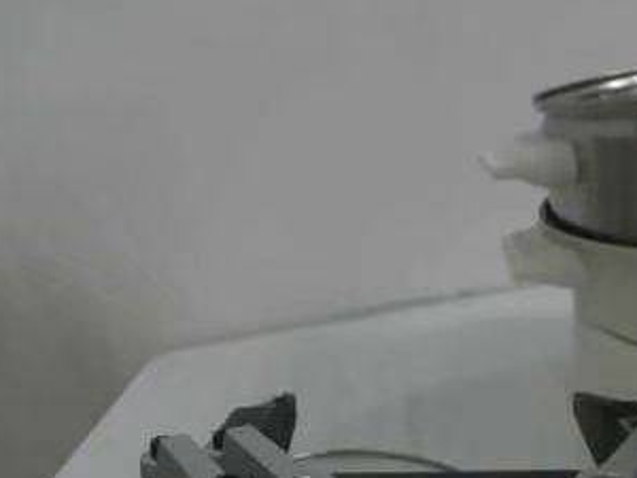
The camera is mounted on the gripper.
Which object lies further away from the lens, point [576, 445] or point [113, 177]?
=> Point [113, 177]
Find the real distance, not the image one, between point [576, 445] and point [113, 177].
=> About 0.550m
Who is nearer to the camera, point [66, 332] or point [202, 394]?
=> Point [202, 394]
What's the depth to point [485, 315]?
=> About 0.686m
Please tell me the depth of point [325, 26] as seen from the camera.
=> About 0.713m
What is the true 3D distance from point [502, 304] to point [485, 315]?
=> About 0.029m
